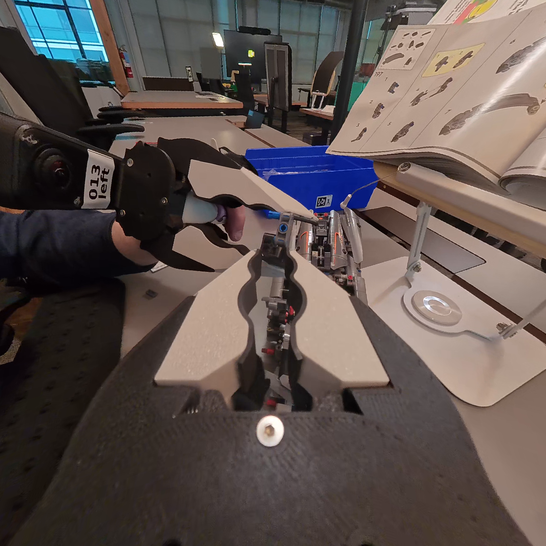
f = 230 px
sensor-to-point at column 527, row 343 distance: 29.2cm
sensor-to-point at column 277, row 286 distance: 29.6cm
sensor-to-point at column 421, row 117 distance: 27.1cm
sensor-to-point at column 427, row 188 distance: 24.8cm
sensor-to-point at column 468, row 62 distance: 26.3cm
